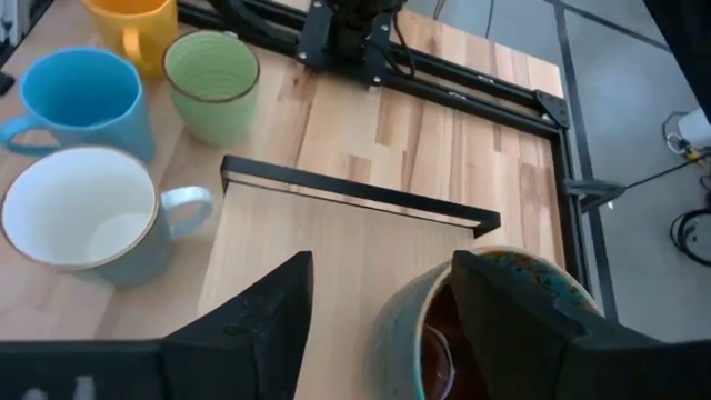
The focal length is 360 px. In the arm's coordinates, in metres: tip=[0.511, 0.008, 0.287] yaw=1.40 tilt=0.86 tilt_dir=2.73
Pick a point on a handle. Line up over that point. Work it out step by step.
Handle: at (181, 196)
Spot straight below the gripper: (285, 348)
Error right in the picture ≈ -0.103 m
Error up in the picture ≈ 0.101 m
Picture right, in the arm's axes = (cos(yaw), sin(yaw)) = (cos(1.40), sin(1.40)) = (0.170, 0.985)
Picture up, in the arm's axes = (-sin(yaw), cos(yaw)) = (-0.985, 0.170)
Move = error right * picture right + error up * picture up = -0.103 * (0.170, 0.985) + 0.101 * (-0.985, 0.170) = (-0.117, -0.084) m
Goal = tip + move = (0.511, 0.008) + (-0.117, -0.084) = (0.394, -0.076) m
Length of the move = sqrt((-0.117)^2 + (-0.084)^2) = 0.144 m
Lined up to begin with (within 0.02 m)? 0.144 >= 0.02, so no
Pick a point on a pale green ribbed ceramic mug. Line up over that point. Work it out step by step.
Pale green ribbed ceramic mug: at (211, 62)
Spot straight below the gripper: (285, 348)
Error right in the picture ≈ -0.108 m
Error up in the picture ≈ 0.258 m
Picture right, in the arm's axes = (cos(yaw), sin(yaw)) = (cos(1.40), sin(1.40)) = (0.170, 0.985)
Picture up, in the arm's axes = (-sin(yaw), cos(yaw)) = (-0.985, 0.170)
Move = error right * picture right + error up * picture up = -0.108 * (0.170, 0.985) + 0.258 * (-0.985, 0.170) = (-0.272, -0.063) m
Goal = tip + move = (0.511, 0.008) + (-0.272, -0.063) = (0.239, -0.055) m
Length of the move = sqrt((-0.272)^2 + (-0.063)^2) = 0.279 m
Lined up to begin with (within 0.02 m)? 0.279 >= 0.02, so no
